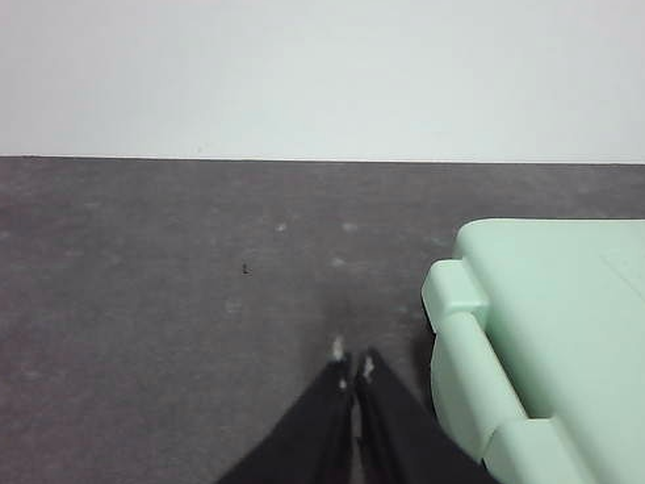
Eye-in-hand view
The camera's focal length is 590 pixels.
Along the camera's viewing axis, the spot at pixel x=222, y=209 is 0.591 m out.
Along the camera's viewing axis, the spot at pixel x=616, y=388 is 0.222 m out.
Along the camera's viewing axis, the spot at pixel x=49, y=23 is 0.648 m out.
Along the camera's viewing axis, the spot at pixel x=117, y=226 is 0.547 m out.
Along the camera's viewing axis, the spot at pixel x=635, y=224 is 0.360 m out.
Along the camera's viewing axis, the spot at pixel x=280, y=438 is 0.096 m out.
